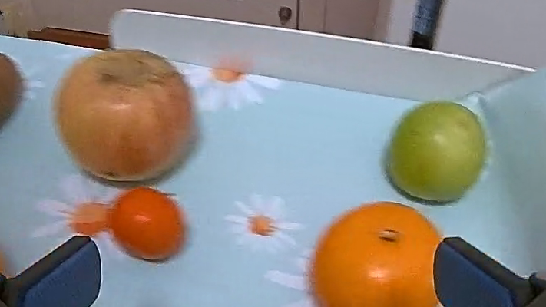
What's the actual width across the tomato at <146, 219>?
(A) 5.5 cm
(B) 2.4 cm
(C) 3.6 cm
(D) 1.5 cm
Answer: C
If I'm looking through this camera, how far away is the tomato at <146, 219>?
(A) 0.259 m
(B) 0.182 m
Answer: A
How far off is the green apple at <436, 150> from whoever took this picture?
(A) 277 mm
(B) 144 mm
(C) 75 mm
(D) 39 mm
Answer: A
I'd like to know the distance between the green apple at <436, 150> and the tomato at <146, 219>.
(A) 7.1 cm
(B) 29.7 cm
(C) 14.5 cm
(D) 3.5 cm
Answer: C
